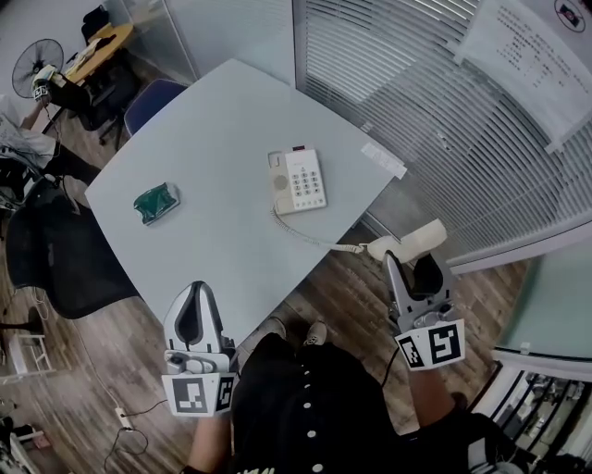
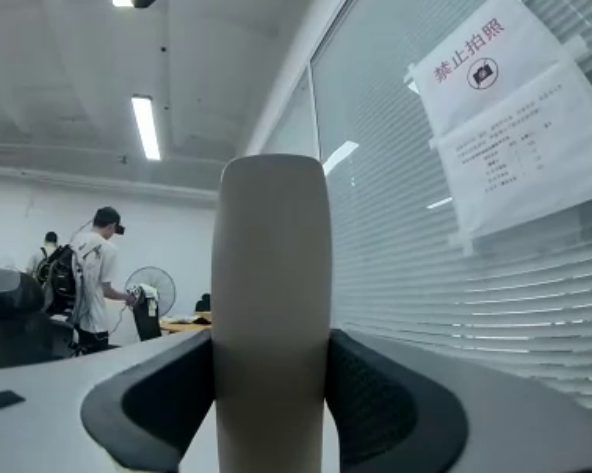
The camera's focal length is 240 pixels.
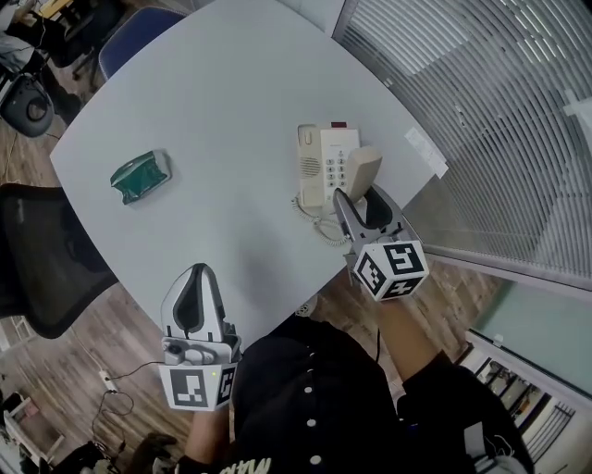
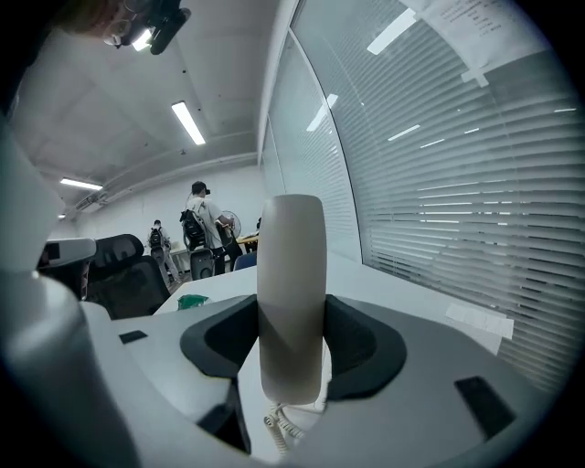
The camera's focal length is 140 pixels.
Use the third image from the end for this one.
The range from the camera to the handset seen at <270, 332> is 9 cm.
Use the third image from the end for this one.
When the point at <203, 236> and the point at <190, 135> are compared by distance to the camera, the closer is the point at <190, 135>.
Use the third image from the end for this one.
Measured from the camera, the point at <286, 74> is 150 cm away.
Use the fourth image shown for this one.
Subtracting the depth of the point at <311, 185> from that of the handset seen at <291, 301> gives -85 cm.
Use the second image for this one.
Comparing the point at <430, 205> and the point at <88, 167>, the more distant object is the point at <88, 167>.
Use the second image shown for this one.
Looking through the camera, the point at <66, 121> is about 270 cm away.
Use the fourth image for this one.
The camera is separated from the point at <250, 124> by 302 cm.
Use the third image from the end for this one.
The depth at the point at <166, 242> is 390 cm.
